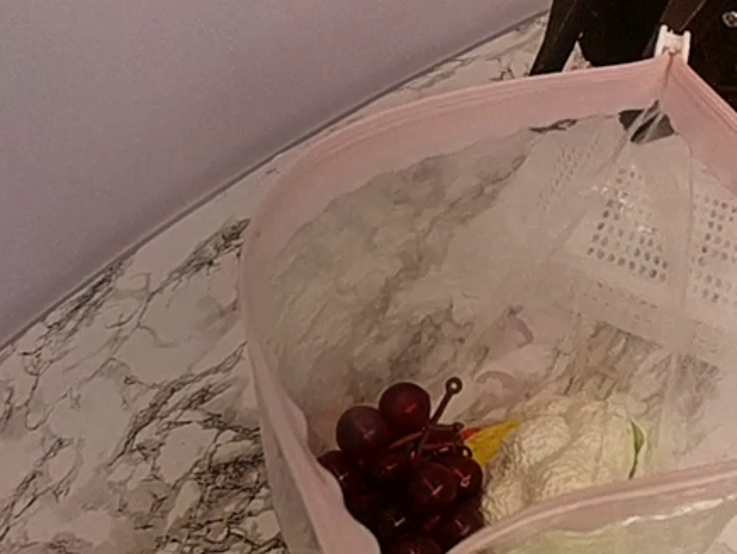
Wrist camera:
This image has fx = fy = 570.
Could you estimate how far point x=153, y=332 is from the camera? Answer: 19.9 inches
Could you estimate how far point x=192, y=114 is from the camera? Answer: 22.2 inches
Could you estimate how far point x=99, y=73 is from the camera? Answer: 18.9 inches
